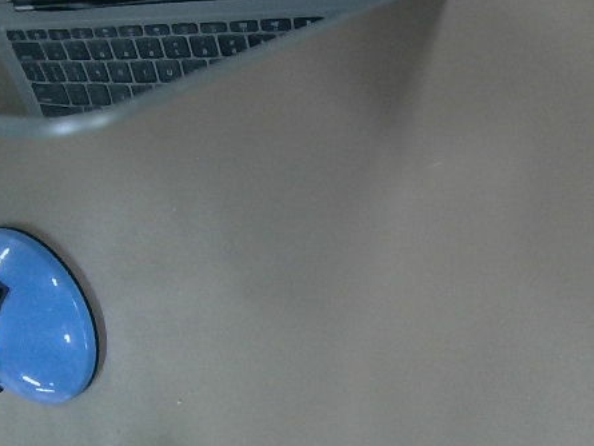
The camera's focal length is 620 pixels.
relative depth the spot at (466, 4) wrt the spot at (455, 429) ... -69 millimetres
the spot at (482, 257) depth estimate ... 291 millimetres
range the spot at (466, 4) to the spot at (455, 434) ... 220 millimetres
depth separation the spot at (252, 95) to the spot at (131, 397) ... 129 millimetres
